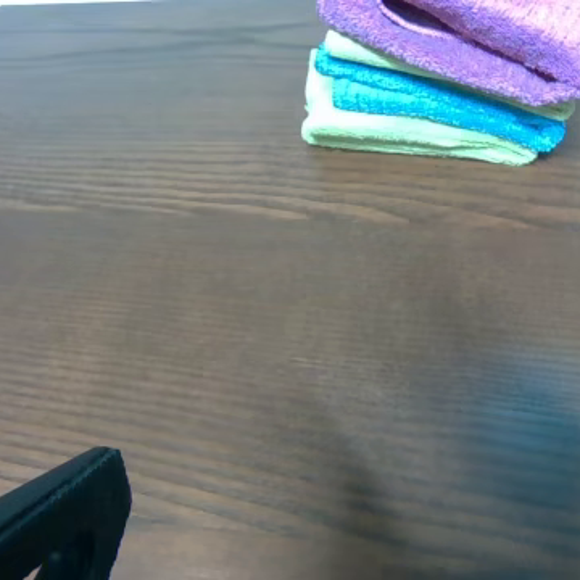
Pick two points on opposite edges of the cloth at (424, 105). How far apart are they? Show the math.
Physical span: about 14.2 cm
Endpoints: (334, 80), (556, 143)
Span in the image = sqrt((556 - 334)^2 + (143 - 80)^2) = 231 px
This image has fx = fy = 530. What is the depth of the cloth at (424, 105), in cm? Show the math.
Depth = focal length * physical span / span in the image = 530 * 14.2 / 231 = 32.6 cm
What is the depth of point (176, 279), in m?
0.301
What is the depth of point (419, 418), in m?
0.232
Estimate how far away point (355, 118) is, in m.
0.335
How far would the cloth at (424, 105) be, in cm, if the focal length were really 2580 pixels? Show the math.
Depth = focal length * physical span / span in the image = 2580 * 14.2 / 231 = 158.6 cm
